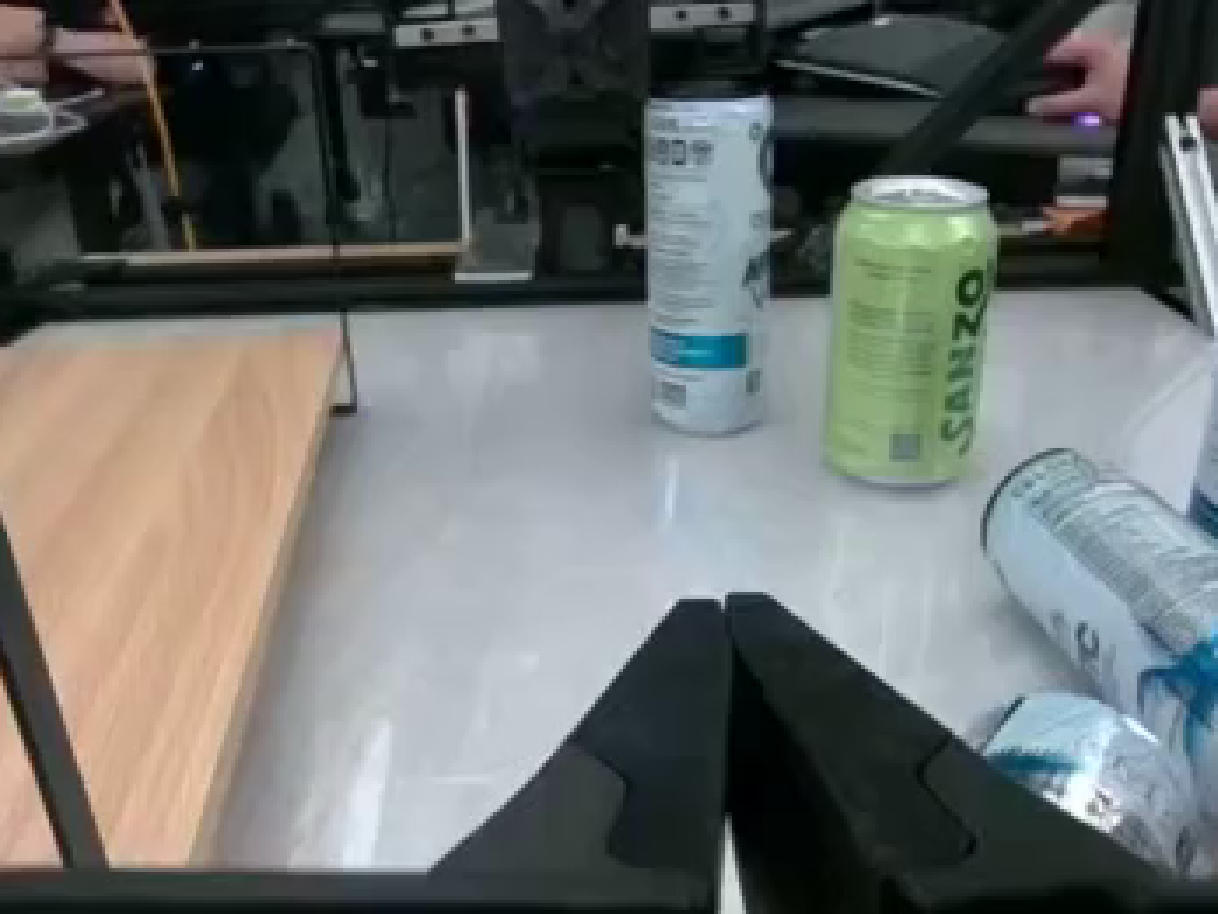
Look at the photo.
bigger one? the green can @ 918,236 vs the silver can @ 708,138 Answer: The silver can is the larger one.
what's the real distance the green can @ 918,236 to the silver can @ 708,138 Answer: That's roughly 10.4 cm.
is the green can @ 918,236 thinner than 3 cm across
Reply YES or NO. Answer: NO
